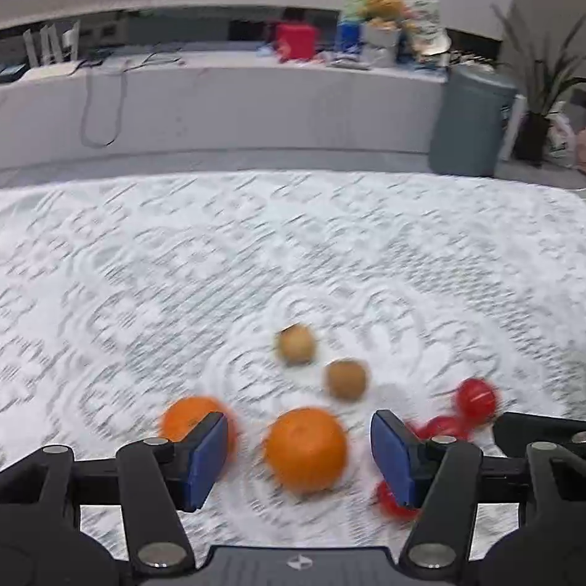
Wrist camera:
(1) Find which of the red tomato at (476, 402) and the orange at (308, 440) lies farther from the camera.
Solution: Looks like the red tomato.
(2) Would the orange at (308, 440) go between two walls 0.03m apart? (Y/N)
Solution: N
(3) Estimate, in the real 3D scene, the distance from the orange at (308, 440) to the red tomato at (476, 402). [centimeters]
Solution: My estimate is 11.8cm.
